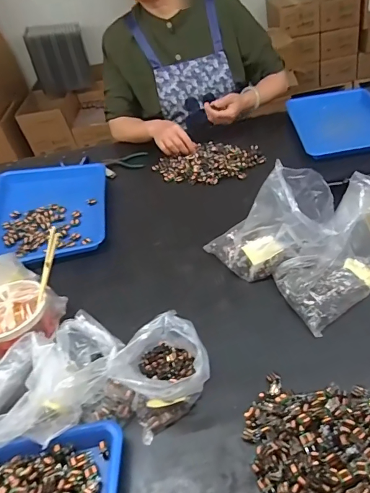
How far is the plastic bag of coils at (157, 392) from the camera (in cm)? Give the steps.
Edge pixels: (173, 310), (145, 444)
Real size ≈ 18.4 cm
Apparent size = √((173 − 145)² + (444 − 310)²) = 137 px
Focal length ≈ 400 px
Distance = focal length × real size / apparent size = 400 × 18.4 / 137 = 53.7 cm
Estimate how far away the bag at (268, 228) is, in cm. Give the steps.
Edge pixels: (320, 174), (235, 274)
Real size ≈ 23.0 cm
Apparent size = √((320 − 235)² + (274 − 174)²) = 131 px
Distance = focal length × real size / apparent size = 400 × 23.0 / 131 = 70.2 cm
